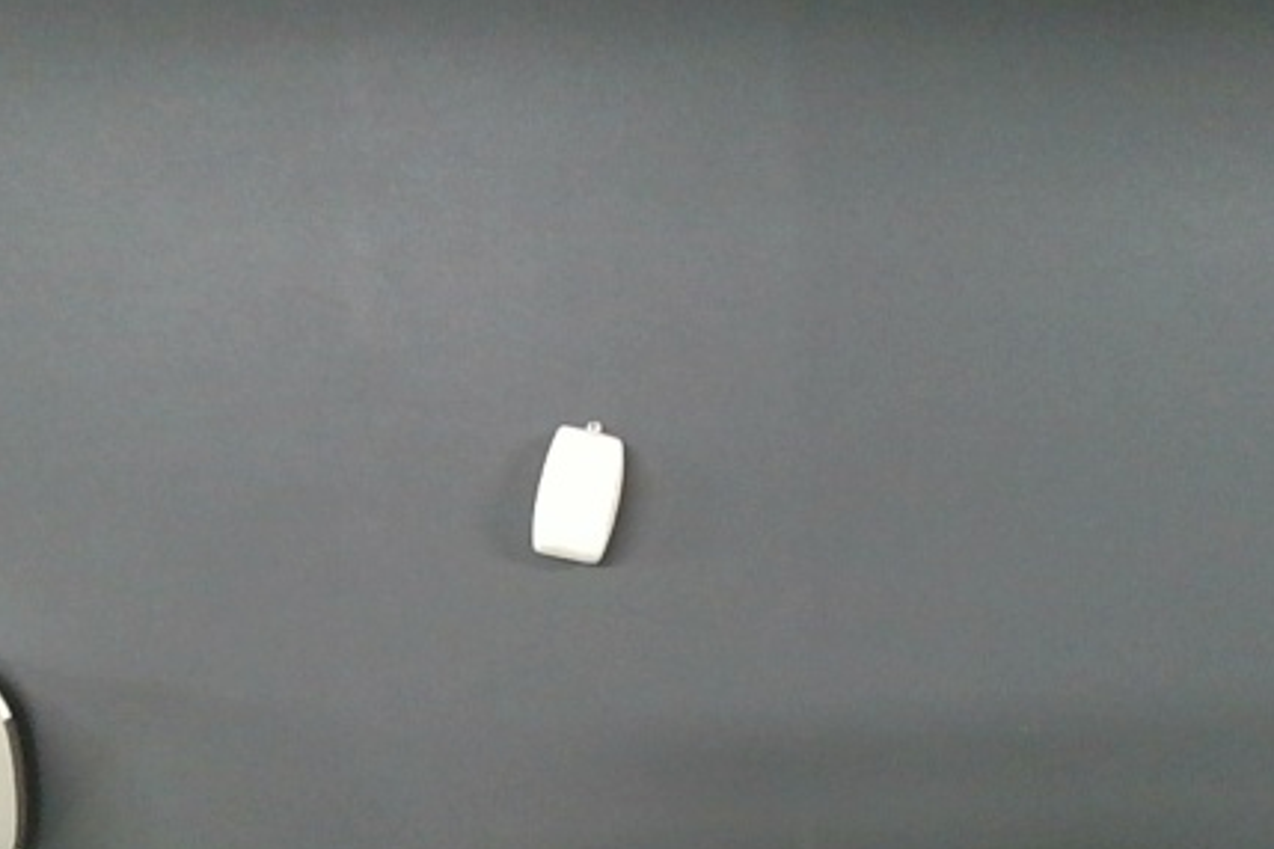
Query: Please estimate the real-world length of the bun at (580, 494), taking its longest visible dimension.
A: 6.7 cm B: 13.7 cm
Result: A
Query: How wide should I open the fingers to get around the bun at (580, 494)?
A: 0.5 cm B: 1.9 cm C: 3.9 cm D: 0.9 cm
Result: C
